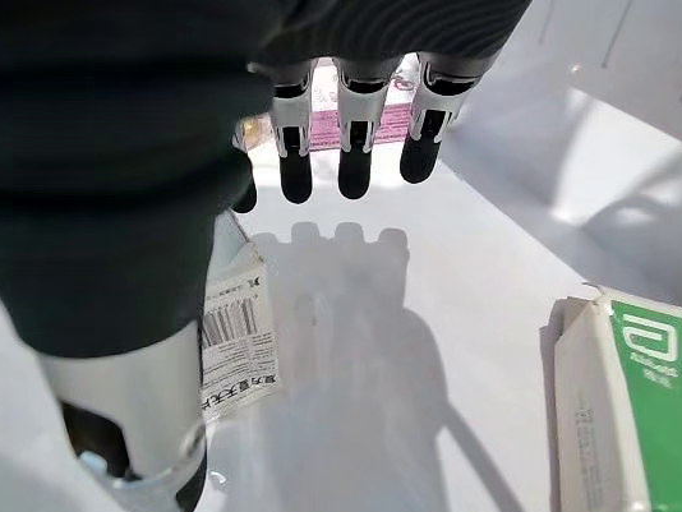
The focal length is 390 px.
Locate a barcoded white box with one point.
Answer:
[239,340]

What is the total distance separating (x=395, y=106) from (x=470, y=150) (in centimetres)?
6.6

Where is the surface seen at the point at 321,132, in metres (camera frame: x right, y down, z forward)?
(-0.014, -0.083, 0.273)

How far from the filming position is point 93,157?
0.161 ft

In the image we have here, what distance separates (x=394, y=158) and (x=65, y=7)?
224 millimetres

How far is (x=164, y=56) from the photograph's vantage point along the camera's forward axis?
0.162 ft

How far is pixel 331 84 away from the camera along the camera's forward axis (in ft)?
0.956

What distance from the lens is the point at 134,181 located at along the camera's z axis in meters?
0.053

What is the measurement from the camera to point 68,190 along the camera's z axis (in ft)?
0.163

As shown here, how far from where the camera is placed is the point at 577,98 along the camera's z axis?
178mm

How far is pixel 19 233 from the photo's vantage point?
48 millimetres

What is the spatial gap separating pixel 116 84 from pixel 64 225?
18 mm

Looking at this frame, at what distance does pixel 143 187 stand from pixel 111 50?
0.016 m

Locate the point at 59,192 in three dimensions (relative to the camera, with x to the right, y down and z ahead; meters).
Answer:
(-0.035, -0.008, 0.050)

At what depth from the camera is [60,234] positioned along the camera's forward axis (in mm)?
49
